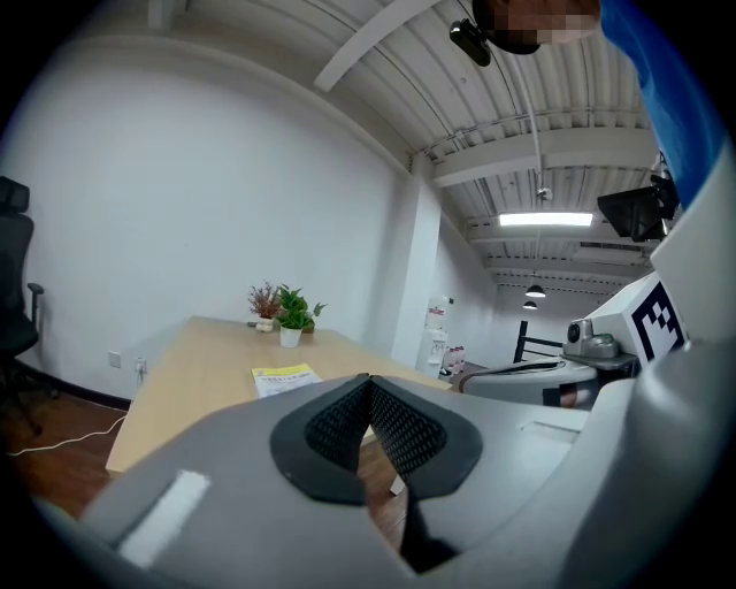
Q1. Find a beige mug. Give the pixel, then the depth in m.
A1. No beige mug in view.

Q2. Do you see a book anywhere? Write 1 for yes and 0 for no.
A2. 1

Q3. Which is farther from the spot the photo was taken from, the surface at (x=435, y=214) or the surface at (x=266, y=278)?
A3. The surface at (x=435, y=214).

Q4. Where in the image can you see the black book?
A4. No black book visible.

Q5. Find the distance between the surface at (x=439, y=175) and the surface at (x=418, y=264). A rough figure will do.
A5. ~1.2 m.

